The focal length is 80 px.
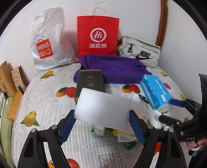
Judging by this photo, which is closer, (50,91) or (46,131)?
(46,131)

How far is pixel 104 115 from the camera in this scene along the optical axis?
10.4cm

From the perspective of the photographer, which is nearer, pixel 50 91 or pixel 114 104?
pixel 114 104

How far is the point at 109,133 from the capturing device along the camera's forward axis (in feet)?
0.591

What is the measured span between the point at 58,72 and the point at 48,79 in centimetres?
6.5

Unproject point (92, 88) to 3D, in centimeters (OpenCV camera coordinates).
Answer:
(-2.5, -0.4, 20.3)

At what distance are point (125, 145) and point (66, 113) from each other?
0.184 meters

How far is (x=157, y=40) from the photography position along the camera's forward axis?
1.726ft

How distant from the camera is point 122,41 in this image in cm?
44.2

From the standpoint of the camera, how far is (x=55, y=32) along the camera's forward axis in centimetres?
23.4

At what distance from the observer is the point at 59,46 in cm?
28.6

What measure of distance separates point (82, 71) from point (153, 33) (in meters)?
0.754

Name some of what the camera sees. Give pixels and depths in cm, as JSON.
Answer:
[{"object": "fruit-print table", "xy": [42, 103], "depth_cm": 21.9}]

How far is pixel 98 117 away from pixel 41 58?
0.402 meters

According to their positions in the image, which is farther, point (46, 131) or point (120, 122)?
point (120, 122)

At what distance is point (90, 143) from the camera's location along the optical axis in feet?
0.516

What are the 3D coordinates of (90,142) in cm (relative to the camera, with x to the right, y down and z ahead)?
(-2.8, 12.6, 16.0)

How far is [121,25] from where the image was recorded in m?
0.427
